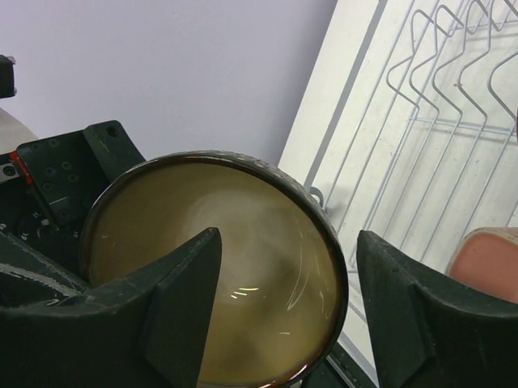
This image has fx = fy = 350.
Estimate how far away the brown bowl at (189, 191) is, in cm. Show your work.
Physical size ~ 10.9 cm
Opposite edges: (129, 171), (326, 355)
Size in pixels = sqrt((326 - 129)**2 + (355 - 171)**2) = 270 px
Distance from the camera = focal length * physical size / size in pixels = 350 * 10.9 / 270 = 14.1 cm
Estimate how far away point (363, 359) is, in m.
0.408
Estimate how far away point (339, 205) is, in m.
0.530
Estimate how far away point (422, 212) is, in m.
0.393
